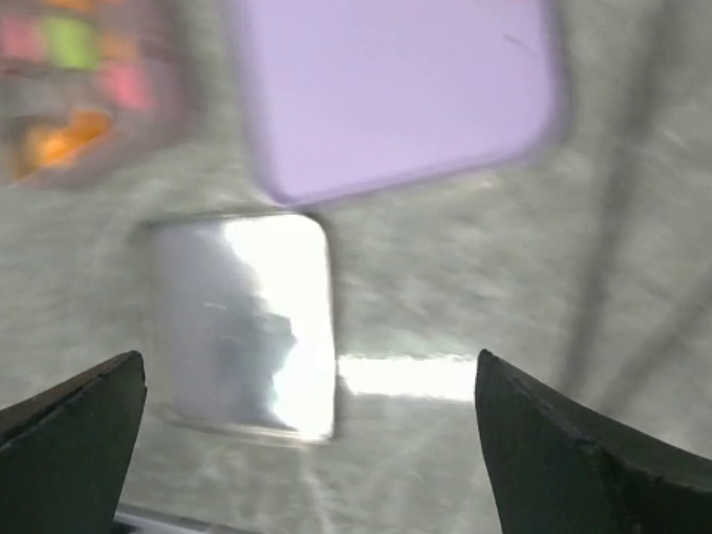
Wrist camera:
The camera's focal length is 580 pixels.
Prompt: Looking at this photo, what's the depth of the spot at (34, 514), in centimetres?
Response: It's roughly 9.1 cm from the lens.

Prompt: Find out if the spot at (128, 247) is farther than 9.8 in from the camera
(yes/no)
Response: yes

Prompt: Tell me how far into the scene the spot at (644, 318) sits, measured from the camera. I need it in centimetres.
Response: Around 35.0 cm.

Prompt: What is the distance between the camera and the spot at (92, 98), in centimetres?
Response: I'd say 48.9 cm.

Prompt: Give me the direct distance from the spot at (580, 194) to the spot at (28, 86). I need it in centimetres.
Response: About 48.4 cm.

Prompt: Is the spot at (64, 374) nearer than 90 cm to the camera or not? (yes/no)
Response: yes

